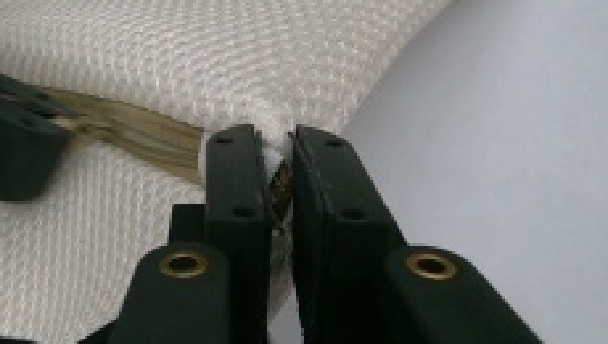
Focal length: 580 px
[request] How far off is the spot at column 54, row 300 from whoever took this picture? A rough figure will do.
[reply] 0.12 m.
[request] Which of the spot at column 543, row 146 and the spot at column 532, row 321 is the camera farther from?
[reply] The spot at column 543, row 146.
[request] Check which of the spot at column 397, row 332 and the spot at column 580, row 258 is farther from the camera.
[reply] The spot at column 580, row 258.
